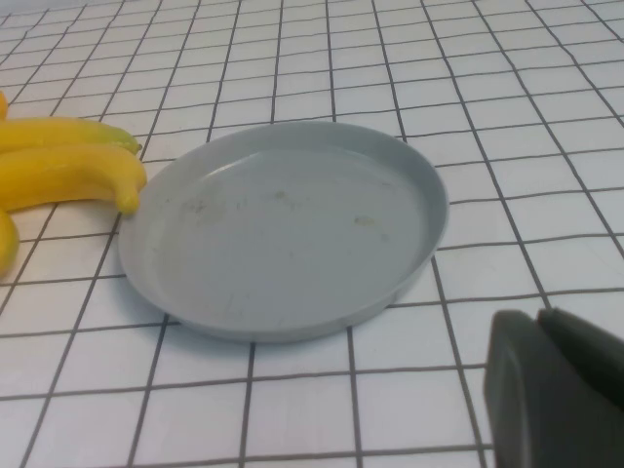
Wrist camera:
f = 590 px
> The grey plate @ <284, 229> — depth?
35.9 cm.
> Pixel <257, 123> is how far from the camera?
46.6 cm.
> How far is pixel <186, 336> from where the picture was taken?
30.7 cm.
